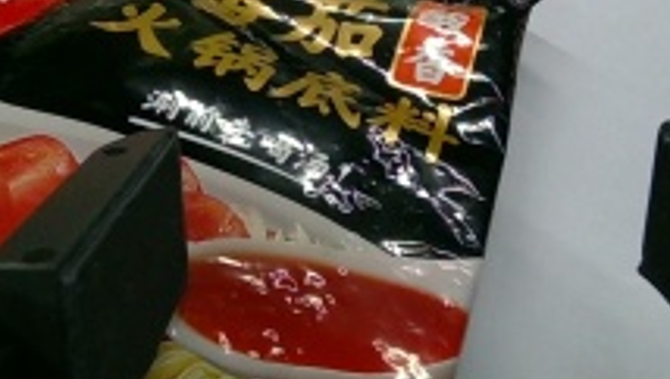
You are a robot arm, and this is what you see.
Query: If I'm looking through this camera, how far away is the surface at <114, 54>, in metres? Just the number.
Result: 0.131
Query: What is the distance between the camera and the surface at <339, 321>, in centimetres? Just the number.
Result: 10.7
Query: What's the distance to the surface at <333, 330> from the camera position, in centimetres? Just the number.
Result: 10.6
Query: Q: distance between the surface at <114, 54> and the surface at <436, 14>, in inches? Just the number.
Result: 2.9
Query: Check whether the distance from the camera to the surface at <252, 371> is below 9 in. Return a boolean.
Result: True
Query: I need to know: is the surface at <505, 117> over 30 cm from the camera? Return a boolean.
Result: False
